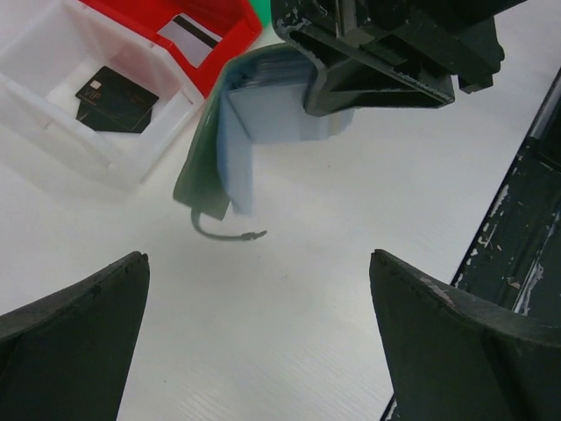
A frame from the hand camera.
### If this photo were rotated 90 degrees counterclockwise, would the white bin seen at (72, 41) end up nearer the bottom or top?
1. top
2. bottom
2. bottom

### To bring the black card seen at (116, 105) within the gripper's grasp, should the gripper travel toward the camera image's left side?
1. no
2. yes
2. yes

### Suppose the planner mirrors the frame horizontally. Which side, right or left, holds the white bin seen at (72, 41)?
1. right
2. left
1. right

